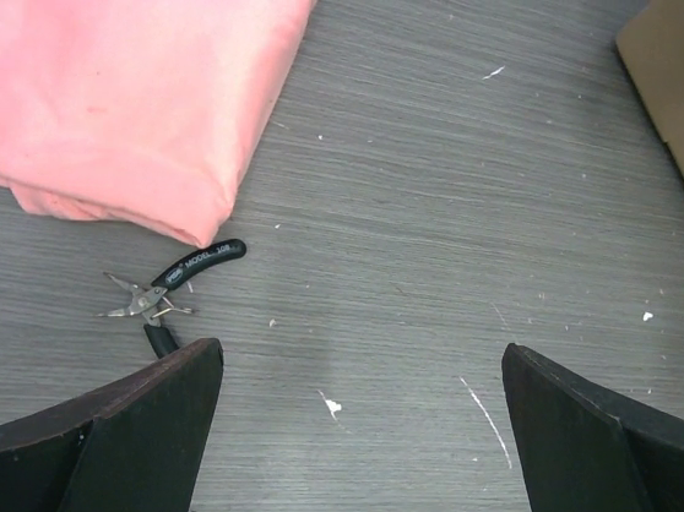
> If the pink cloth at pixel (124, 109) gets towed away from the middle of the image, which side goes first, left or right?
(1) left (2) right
1
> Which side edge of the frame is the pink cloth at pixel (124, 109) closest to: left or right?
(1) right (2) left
2
